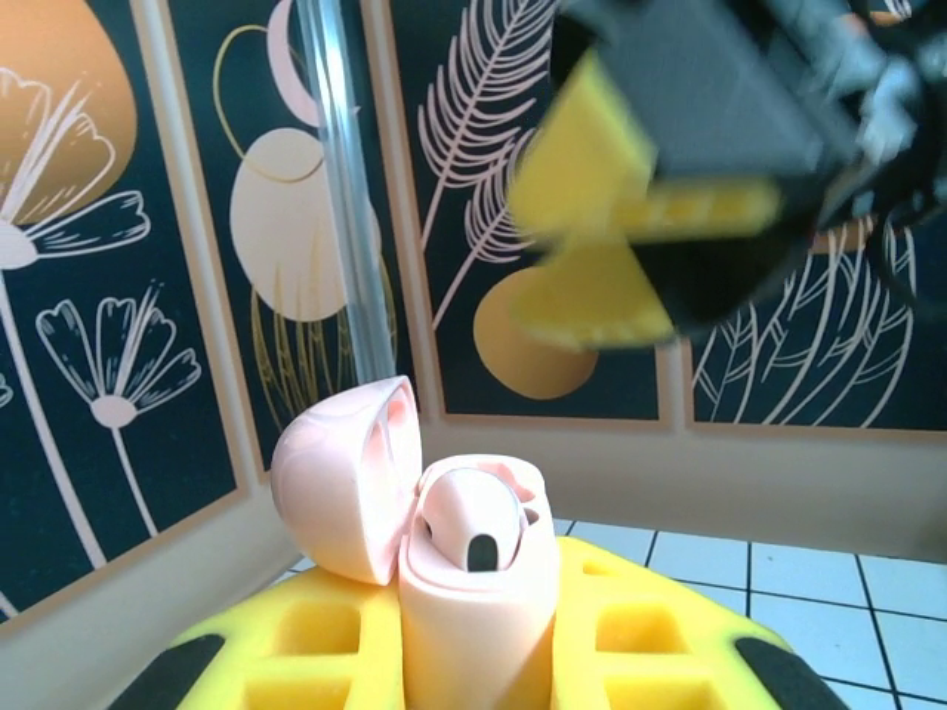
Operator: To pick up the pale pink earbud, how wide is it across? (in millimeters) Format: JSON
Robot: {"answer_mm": 14}
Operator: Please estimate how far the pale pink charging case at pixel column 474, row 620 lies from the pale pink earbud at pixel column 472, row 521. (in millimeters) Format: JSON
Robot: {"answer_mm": 12}
